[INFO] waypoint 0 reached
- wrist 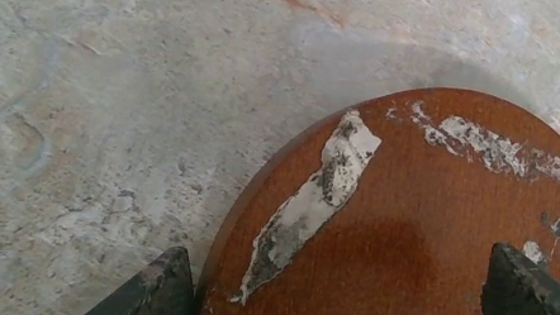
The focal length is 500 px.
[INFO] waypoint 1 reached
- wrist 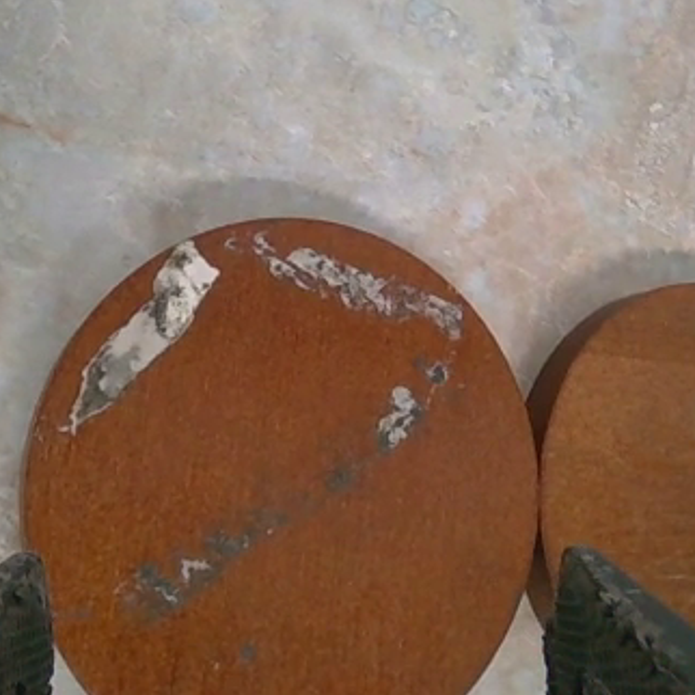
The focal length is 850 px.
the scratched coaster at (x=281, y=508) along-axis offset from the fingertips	5.8 centimeters
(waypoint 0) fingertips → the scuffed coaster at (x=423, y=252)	2.0 centimeters
